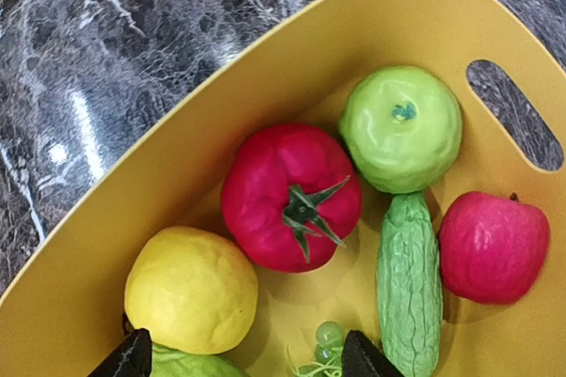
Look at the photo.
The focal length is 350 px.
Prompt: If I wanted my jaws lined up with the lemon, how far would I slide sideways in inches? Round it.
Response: 1 inch left

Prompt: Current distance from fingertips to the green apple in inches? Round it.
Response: 5 inches

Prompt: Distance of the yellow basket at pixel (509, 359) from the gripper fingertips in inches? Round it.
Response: 6 inches

